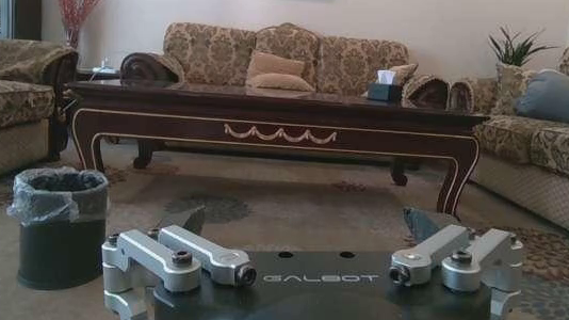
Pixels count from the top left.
Length of the bin? Measure in mm.
=> 353 mm.
